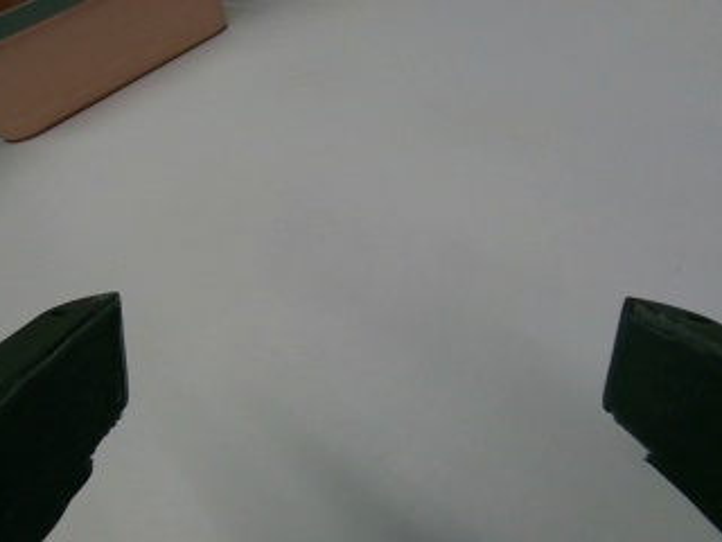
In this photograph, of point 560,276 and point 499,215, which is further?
point 499,215

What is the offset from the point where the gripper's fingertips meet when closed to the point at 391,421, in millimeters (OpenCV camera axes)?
(12, 45, 58)

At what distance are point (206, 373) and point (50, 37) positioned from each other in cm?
33.9

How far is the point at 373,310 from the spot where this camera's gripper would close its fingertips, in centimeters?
9.4

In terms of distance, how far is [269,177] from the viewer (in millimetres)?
289

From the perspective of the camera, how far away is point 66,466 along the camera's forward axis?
0.230 ft

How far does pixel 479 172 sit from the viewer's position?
25.6cm

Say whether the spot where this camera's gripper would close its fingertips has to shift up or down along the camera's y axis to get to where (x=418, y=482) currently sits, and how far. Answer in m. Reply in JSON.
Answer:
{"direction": "down", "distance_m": 0.060}

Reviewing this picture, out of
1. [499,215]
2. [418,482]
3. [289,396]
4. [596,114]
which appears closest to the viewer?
[418,482]

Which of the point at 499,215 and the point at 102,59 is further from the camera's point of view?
the point at 102,59

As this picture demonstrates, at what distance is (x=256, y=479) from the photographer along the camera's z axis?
0.538 feet

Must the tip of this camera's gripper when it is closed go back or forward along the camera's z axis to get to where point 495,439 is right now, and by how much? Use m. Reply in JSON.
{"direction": "forward", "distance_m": 0.048}

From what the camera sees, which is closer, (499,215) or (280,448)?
(280,448)

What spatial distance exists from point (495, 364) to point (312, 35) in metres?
0.362

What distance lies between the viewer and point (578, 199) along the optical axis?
22.9 centimetres

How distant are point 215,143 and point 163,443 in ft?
0.715

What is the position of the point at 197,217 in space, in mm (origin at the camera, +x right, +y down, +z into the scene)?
(-94, -30, 274)

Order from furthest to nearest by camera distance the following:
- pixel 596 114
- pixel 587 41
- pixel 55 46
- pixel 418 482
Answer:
pixel 55 46, pixel 587 41, pixel 596 114, pixel 418 482

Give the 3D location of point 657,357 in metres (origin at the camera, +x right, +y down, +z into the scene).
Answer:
(0.041, 0.012, 0.072)

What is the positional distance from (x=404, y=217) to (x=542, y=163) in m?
0.074

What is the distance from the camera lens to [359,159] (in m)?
0.284

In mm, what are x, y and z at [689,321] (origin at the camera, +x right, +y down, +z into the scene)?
(45, 7, 71)

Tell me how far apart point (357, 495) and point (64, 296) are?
191 millimetres

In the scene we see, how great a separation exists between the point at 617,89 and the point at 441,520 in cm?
25.0

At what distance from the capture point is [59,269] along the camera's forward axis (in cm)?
26.5

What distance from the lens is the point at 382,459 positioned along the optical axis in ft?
0.532

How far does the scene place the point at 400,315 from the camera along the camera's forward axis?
7.96 inches
